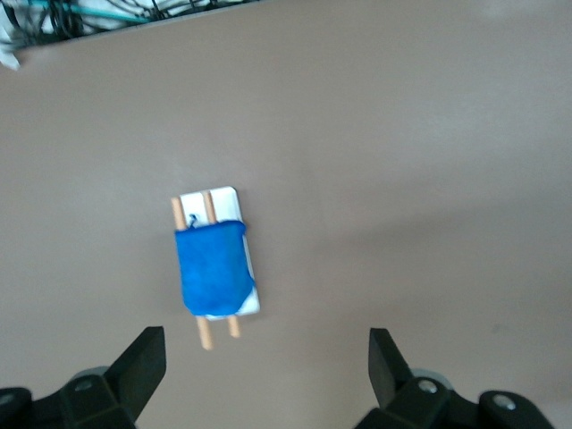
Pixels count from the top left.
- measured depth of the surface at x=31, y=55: 63 cm
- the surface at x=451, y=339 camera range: 68 cm
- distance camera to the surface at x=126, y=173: 65 cm
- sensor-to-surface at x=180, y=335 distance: 68 cm
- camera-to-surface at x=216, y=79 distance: 63 cm
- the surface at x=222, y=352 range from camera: 68 cm
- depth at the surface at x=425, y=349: 68 cm
